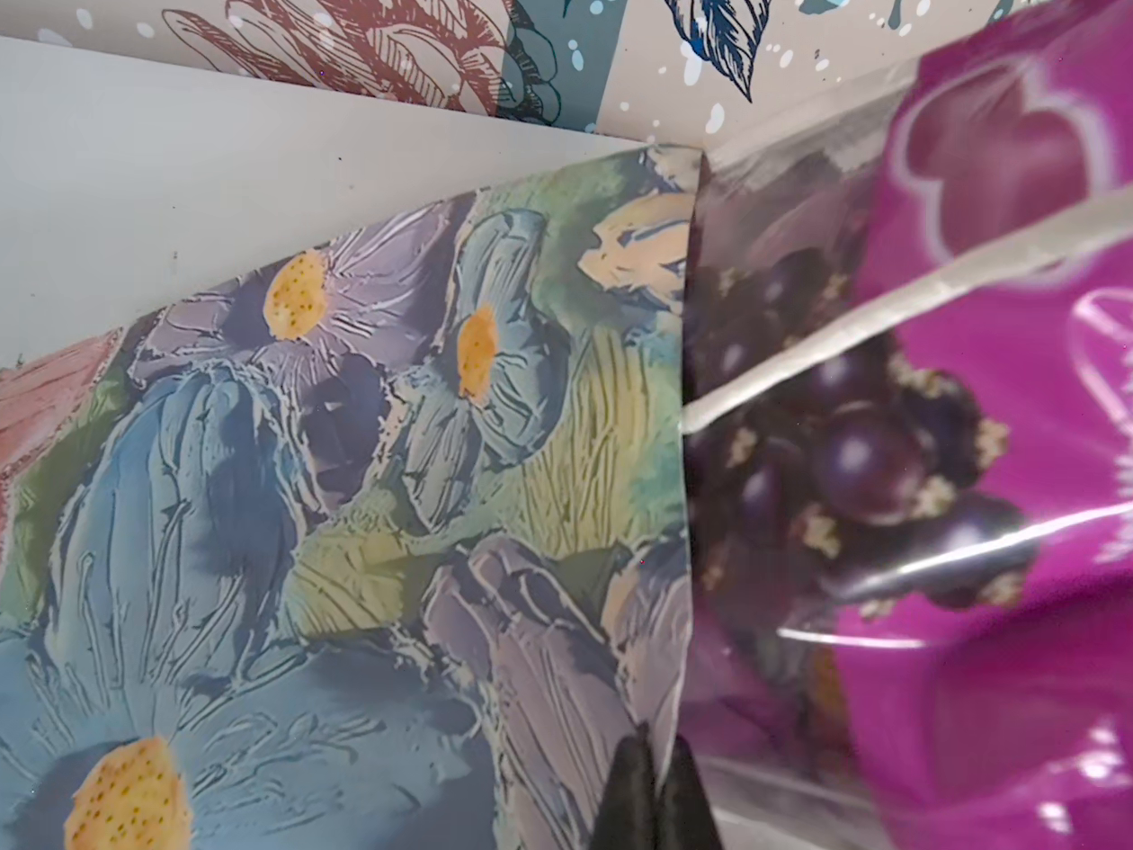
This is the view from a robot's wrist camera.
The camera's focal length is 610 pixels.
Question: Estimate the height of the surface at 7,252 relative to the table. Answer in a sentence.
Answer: Its height is 0.0 centimetres.

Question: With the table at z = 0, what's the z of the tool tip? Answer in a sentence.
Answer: The drop is 26.4 centimetres.

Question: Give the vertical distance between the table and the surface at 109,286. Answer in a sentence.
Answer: It's 0.0 centimetres up.

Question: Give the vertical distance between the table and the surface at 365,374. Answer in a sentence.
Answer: Its height is 18.3 centimetres.

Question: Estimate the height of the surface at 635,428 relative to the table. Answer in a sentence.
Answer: It's 25.4 centimetres up.

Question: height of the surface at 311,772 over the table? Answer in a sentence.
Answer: It's 19.1 centimetres up.

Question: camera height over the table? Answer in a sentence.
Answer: The camera is at 36.4 centimetres.

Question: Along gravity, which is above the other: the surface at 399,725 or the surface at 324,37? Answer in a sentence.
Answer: It's the surface at 399,725.

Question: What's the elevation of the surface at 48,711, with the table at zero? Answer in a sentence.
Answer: Its height is 11.3 centimetres.

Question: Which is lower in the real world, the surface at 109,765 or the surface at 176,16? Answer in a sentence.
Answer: The surface at 176,16 is lower.

